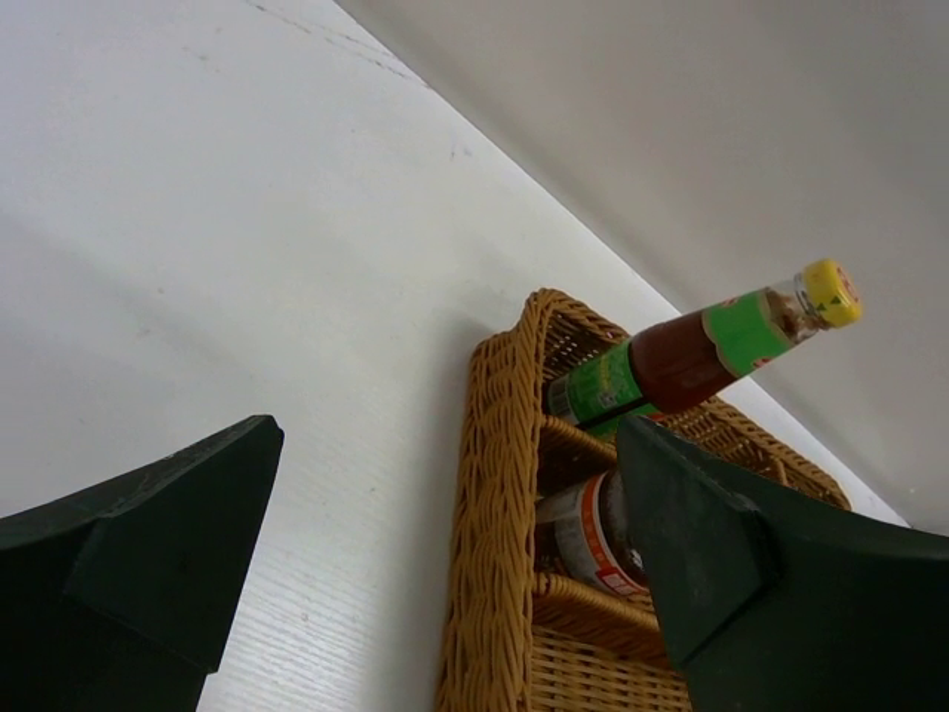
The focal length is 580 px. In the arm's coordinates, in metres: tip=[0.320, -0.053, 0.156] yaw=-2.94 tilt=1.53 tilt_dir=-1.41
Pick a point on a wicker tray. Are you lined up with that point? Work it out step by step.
Wicker tray: at (525, 641)
Where the gripper would land if it went straight down: (240, 563)
Offset right in the picture: about 0.103 m
Offset up in the picture: about -0.027 m
Picture right, in the arm's axes = (cos(yaw), sin(yaw)) = (cos(-2.94), sin(-2.94)) = (-0.980, -0.200)
Picture up, in the arm's axes = (-sin(yaw), cos(yaw)) = (0.200, -0.980)
Move = offset right * picture right + offset up * picture up = 0.103 * (-0.980, -0.200) + (-0.027) * (0.200, -0.980) = (-0.106, 0.006) m
Goal = tip + move = (0.320, -0.053) + (-0.106, 0.006) = (0.214, -0.047) m
Distance to move = sqrt((-0.106)^2 + 0.006^2) = 0.106 m
Lined up (within 0.02 m)? 0.106 >= 0.02, so no
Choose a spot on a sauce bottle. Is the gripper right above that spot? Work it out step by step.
Sauce bottle: at (684, 359)
Where the gripper would land if it went straight down: (240, 563)
Offset right in the picture: about 0.167 m
Offset up in the picture: about 0.108 m
Picture right, in the arm's axes = (cos(yaw), sin(yaw)) = (cos(-2.94), sin(-2.94)) = (-0.980, -0.200)
Picture up, in the arm's axes = (-sin(yaw), cos(yaw)) = (0.200, -0.980)
Move = offset right * picture right + offset up * picture up = 0.167 * (-0.980, -0.200) + 0.108 * (0.200, -0.980) = (-0.142, -0.139) m
Goal = tip + move = (0.320, -0.053) + (-0.142, -0.139) = (0.178, -0.192) m
Distance to move = sqrt((-0.142)^2 + (-0.139)^2) = 0.199 m
Lined up (within 0.02 m)? 0.199 >= 0.02, so no
